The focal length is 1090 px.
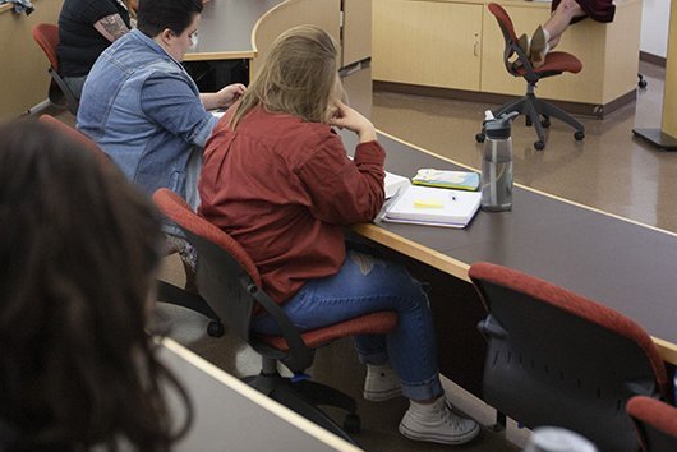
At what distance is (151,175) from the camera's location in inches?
151

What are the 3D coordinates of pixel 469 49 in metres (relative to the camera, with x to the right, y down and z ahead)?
(0.92, -1.25, 7.69)

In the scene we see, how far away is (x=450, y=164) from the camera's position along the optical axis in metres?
3.47

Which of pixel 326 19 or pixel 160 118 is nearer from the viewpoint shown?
pixel 160 118

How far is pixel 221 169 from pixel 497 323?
0.92 meters

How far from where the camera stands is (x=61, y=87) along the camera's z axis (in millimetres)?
5658

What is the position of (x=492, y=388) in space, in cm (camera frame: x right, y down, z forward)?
(36, 38, 257)

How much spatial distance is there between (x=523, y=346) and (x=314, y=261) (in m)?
0.71

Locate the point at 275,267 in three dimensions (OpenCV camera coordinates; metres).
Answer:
(-0.17, 0.11, 2.92)

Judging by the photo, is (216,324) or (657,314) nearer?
(657,314)

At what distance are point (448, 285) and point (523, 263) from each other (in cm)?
78

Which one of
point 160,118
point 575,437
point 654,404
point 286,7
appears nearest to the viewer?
point 575,437

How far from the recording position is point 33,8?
23.4 ft

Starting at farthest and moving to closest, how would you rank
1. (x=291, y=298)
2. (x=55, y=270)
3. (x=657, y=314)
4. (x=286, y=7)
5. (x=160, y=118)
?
(x=286, y=7), (x=160, y=118), (x=291, y=298), (x=657, y=314), (x=55, y=270)

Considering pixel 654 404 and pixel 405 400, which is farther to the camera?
pixel 405 400

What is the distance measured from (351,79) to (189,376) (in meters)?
6.94

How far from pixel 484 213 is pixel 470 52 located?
191 inches

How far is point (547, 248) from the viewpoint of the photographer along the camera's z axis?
9.00 feet

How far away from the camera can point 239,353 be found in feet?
12.3

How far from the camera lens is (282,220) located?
290cm

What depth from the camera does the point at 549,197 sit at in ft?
10.3

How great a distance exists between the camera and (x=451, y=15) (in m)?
7.72

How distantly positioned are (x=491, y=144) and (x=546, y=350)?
0.77 metres
